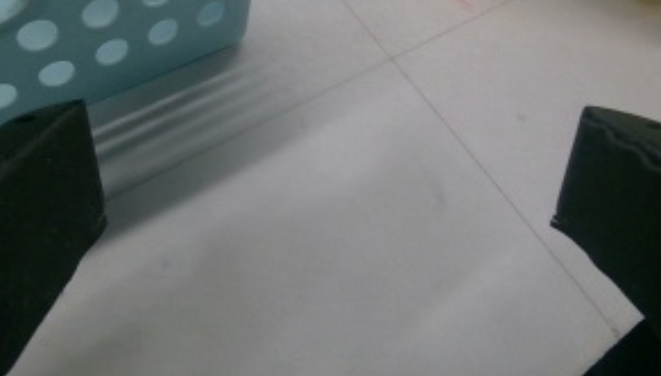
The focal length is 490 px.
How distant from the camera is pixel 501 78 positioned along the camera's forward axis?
178 millimetres

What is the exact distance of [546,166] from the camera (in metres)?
0.166

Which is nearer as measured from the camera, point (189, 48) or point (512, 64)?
point (189, 48)

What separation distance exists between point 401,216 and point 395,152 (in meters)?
0.021

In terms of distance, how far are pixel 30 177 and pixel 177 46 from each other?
0.084 m

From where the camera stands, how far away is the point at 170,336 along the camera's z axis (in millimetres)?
123

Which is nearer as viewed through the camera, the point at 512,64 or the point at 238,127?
the point at 238,127

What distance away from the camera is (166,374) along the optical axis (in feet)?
0.391

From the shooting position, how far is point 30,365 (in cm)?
11.4

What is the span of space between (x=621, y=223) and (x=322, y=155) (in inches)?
3.48

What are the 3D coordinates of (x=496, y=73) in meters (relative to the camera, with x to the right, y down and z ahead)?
(0.059, -0.041, 0.178)

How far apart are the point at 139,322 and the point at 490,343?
0.307 ft

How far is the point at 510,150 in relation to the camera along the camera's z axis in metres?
0.166

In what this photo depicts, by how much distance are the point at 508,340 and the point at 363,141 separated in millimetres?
70

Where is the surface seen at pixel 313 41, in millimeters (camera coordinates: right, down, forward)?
(-6, -50, 168)

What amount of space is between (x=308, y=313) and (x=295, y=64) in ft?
0.265

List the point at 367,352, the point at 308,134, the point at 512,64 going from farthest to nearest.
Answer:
the point at 512,64 > the point at 308,134 > the point at 367,352

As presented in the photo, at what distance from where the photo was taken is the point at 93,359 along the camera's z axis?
117 millimetres

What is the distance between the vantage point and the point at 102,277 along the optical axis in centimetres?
12.5

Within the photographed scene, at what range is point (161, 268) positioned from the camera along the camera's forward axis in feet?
0.422

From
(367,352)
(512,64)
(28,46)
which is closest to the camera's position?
(28,46)

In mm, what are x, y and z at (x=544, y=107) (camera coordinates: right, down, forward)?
(75, -28, 176)
